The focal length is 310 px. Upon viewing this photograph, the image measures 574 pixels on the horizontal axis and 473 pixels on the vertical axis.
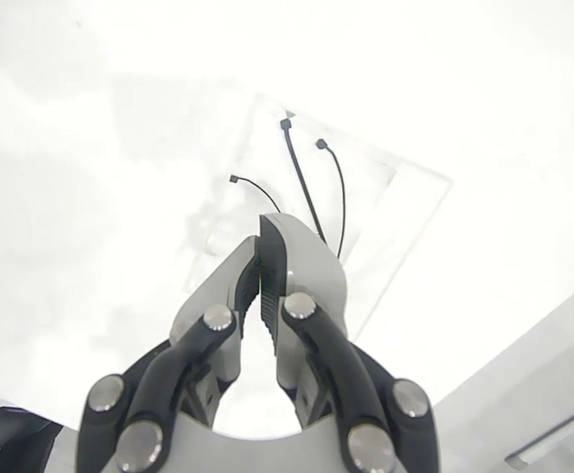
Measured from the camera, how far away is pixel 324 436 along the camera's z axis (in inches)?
2.46

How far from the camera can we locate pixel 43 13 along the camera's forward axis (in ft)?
0.409

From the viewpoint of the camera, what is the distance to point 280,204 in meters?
0.174

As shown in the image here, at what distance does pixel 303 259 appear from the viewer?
0.088 metres

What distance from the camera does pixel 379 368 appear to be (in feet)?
0.259

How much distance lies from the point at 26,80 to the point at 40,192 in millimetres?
55

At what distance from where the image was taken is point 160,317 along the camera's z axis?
0.188m

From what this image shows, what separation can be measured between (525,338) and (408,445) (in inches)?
54.26

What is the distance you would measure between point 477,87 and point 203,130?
0.472 ft

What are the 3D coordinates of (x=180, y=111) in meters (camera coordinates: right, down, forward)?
(-0.055, -0.064, 0.148)

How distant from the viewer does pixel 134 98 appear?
0.143 m

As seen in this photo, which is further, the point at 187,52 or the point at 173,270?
the point at 173,270

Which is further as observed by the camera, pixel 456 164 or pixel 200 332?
pixel 456 164

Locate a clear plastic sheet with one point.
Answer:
(409, 204)

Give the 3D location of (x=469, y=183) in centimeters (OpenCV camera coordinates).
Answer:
(10.4, -3.1, 18.6)

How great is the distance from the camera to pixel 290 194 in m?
0.172

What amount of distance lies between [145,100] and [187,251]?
0.275 ft

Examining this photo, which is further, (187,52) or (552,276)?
(552,276)
